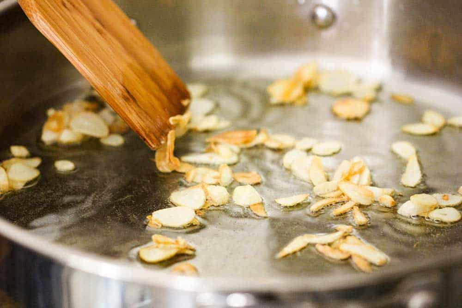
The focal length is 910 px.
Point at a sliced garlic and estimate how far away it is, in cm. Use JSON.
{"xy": [210, 159], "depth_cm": 37.0}
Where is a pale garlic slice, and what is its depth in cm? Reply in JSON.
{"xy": [366, 253], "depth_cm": 31.1}
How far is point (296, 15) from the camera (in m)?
0.451
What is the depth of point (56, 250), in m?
0.266
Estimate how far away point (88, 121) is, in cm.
39.1
